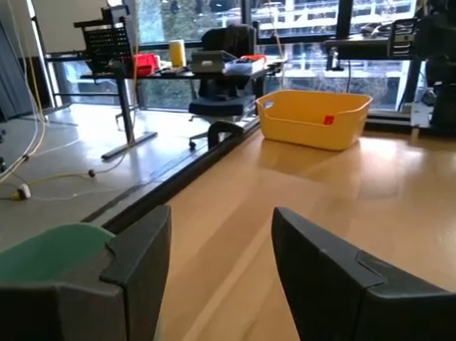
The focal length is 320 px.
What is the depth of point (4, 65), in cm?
411.6
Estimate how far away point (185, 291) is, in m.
0.32
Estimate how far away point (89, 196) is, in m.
2.40
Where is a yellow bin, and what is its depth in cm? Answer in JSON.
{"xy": [324, 108], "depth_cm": 70.0}
